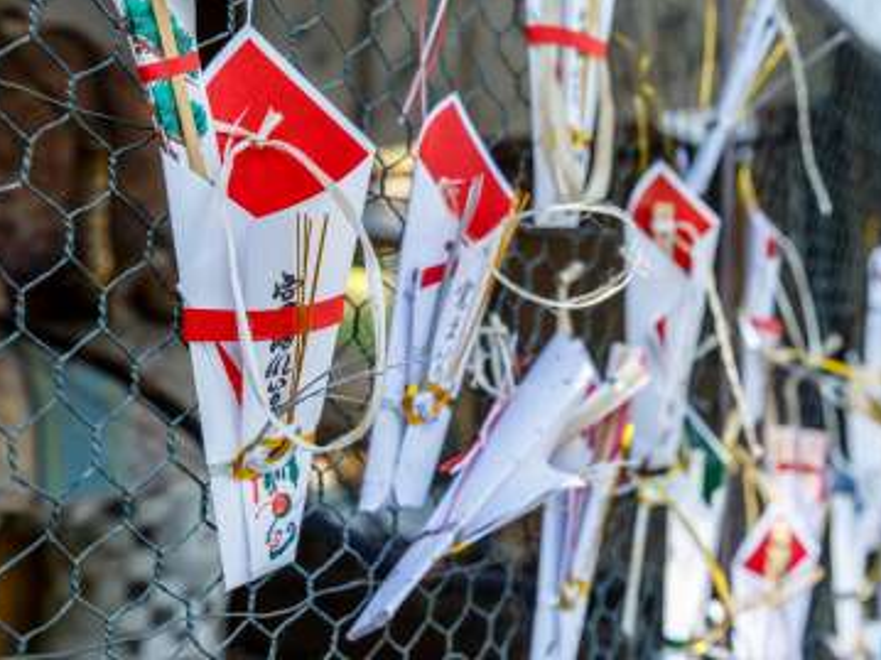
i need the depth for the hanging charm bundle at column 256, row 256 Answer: about 40.8 centimeters
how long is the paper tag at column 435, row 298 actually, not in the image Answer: about 13.4 centimeters
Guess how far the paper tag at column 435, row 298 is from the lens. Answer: about 48.3 centimeters
